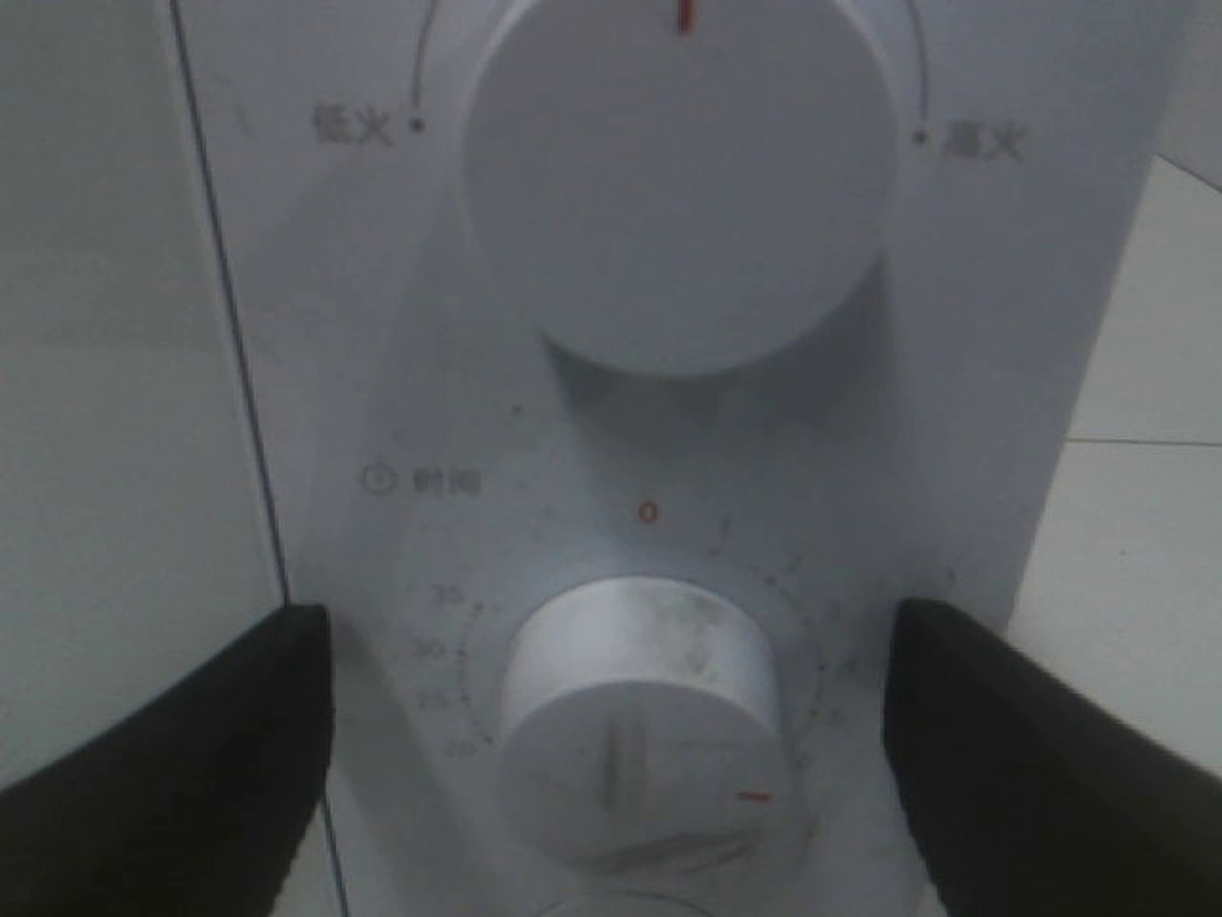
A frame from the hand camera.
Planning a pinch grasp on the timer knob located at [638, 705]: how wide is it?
I'd say 3.5 centimeters.
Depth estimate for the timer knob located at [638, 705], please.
Maybe 11.3 centimeters.
